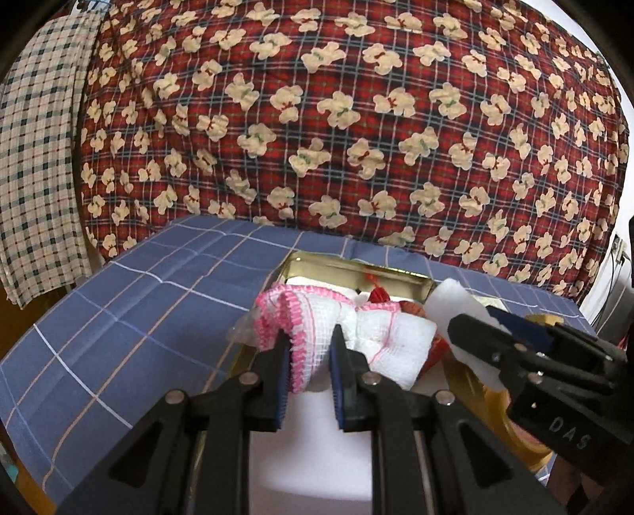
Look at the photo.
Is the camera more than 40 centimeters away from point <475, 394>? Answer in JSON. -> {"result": false}
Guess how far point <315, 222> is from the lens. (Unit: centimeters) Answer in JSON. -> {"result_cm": 49.2}
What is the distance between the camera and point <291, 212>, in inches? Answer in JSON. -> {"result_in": 19.2}
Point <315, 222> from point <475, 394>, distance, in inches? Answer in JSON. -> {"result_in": 16.5}
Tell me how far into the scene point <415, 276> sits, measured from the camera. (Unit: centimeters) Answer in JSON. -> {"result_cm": 29.8}
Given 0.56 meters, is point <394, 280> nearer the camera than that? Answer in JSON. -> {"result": true}
